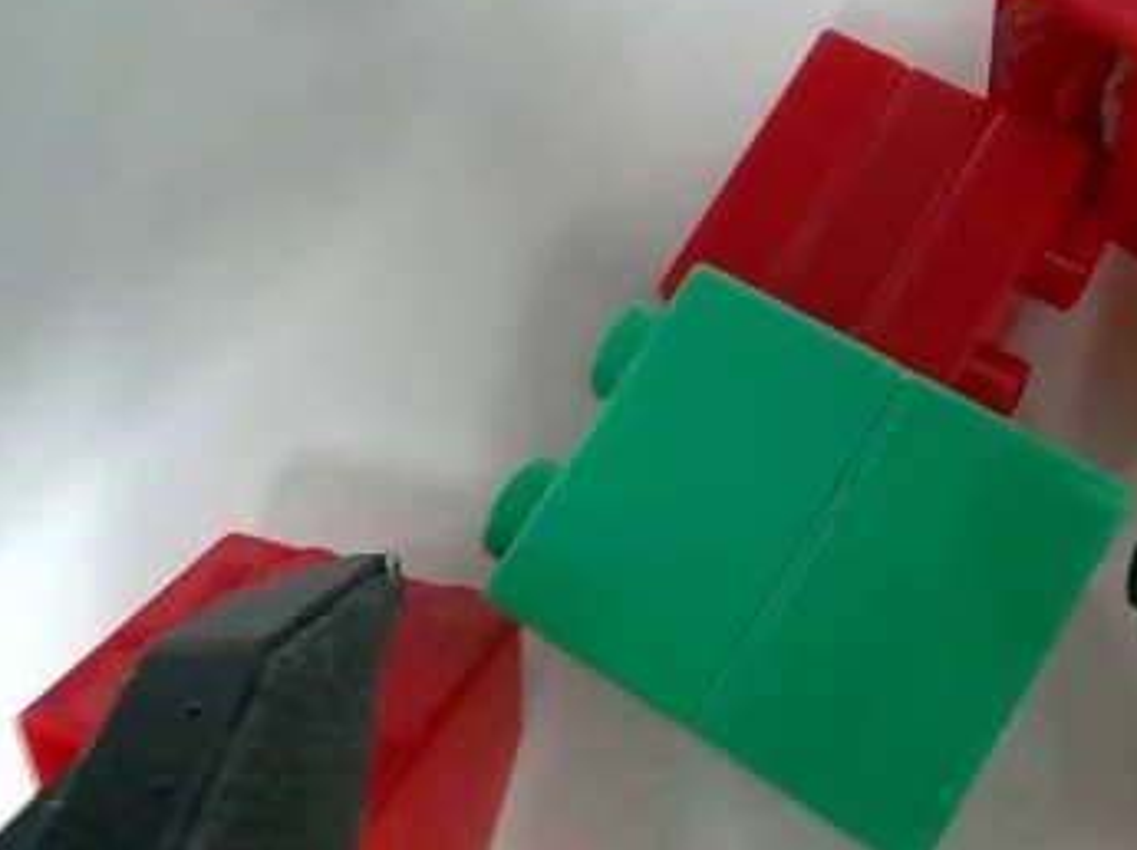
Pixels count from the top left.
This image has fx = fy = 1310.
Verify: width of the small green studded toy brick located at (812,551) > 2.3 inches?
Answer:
No
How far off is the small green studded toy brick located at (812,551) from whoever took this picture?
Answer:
~9.7 centimeters
